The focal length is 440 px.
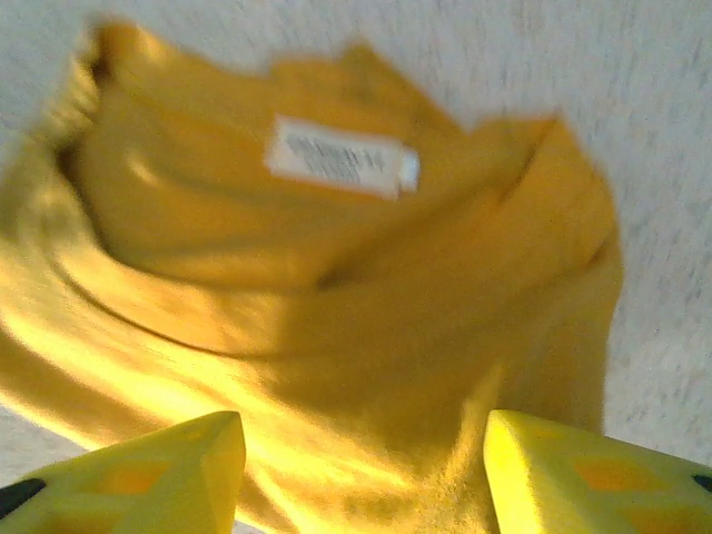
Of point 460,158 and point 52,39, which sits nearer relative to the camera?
point 460,158

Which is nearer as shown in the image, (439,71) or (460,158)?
(460,158)

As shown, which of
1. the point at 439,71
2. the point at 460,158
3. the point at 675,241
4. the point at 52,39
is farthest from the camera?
the point at 52,39

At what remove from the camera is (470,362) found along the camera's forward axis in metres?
0.11

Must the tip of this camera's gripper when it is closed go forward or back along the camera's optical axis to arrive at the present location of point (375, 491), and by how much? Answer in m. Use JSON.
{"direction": "forward", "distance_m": 0.021}

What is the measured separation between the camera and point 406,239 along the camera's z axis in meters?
0.12

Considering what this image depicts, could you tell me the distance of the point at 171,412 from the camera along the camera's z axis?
12.9 centimetres

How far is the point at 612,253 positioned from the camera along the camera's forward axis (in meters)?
0.14

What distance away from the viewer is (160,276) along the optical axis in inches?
4.65

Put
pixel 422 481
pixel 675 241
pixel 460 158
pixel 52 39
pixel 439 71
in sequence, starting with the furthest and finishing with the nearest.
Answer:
pixel 52 39 > pixel 439 71 > pixel 675 241 > pixel 460 158 > pixel 422 481

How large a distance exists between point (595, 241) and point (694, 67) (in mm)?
106

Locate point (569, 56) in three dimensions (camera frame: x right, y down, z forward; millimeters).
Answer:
(91, -93, 186)

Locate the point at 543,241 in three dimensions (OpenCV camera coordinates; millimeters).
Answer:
(55, -9, 129)

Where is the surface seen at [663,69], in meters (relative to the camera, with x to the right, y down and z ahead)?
(0.127, -0.084, 0.178)

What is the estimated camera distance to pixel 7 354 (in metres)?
0.14

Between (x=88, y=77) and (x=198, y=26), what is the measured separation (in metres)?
0.09

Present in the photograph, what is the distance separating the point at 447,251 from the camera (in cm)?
12.5

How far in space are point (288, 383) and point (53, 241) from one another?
8.6 cm

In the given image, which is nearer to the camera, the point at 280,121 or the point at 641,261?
the point at 280,121

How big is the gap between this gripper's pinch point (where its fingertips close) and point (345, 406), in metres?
0.02

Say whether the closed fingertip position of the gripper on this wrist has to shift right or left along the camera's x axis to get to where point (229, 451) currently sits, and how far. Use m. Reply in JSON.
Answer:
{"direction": "left", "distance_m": 0.027}

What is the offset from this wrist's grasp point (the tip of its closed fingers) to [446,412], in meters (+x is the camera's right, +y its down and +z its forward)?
(0.021, 0.001, 0.016)

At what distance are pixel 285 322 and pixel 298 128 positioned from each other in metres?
0.06

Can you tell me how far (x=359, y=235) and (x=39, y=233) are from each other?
3.94 inches

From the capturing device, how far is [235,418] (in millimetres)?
88

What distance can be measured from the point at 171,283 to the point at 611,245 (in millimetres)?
132

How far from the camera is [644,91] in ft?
0.59
